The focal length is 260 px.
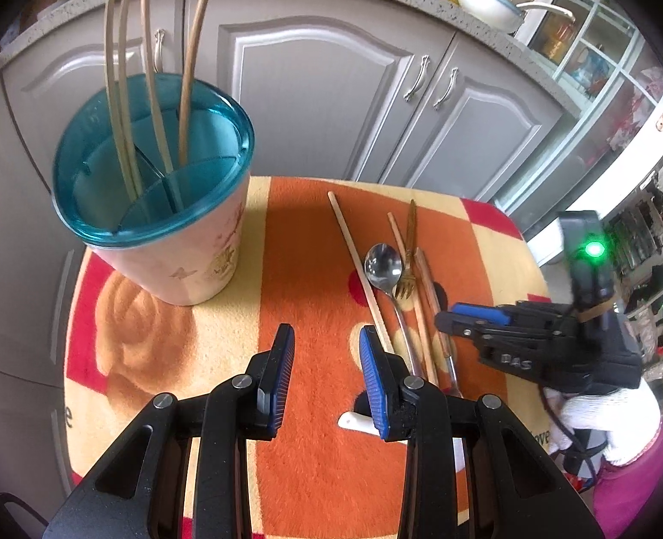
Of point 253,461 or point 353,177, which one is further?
point 353,177

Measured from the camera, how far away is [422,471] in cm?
4.5

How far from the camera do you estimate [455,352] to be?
0.229 metres

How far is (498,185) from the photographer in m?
0.711

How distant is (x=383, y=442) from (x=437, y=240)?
0.222m

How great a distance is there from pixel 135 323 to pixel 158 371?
0.148 ft

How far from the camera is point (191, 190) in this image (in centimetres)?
13.8

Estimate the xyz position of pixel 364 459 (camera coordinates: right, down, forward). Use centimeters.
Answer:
(2.7, 14.8, 16.6)

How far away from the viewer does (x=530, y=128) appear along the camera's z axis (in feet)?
1.580

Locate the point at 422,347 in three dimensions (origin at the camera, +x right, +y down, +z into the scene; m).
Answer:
(0.083, 0.070, 0.222)

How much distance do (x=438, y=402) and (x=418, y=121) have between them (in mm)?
565

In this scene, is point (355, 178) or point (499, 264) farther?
point (355, 178)

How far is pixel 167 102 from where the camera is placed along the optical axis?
0.125m

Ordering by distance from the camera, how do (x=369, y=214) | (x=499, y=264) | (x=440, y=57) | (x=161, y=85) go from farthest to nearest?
(x=440, y=57) → (x=499, y=264) → (x=369, y=214) → (x=161, y=85)

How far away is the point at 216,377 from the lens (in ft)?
0.560

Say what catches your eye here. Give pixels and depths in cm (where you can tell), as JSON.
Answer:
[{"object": "white ceramic spoon", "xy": [355, 421], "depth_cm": 16.9}, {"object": "teal divided lid", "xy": [158, 196], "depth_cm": 12.6}, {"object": "glass-door cabinet", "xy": [595, 76]}]

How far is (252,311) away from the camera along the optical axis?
0.202 metres

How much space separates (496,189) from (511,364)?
814 mm
